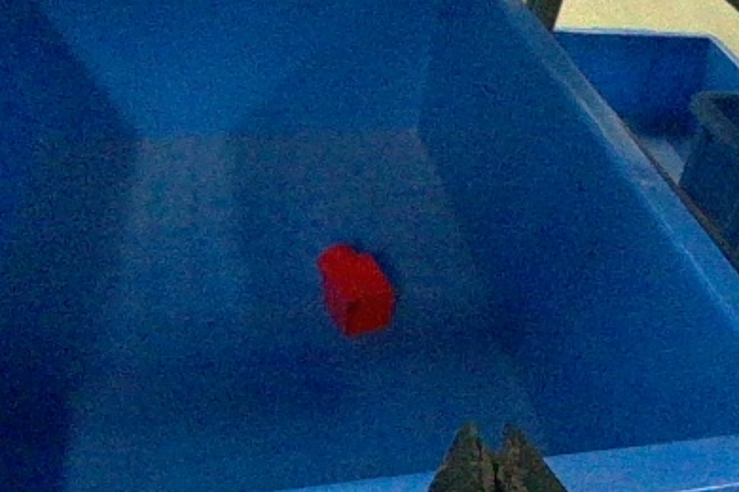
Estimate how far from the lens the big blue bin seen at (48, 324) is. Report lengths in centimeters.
46.2 centimeters
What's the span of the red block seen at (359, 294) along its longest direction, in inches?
2.4 inches
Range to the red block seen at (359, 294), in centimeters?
45.2 centimeters
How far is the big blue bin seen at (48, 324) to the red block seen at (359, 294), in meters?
0.192 meters
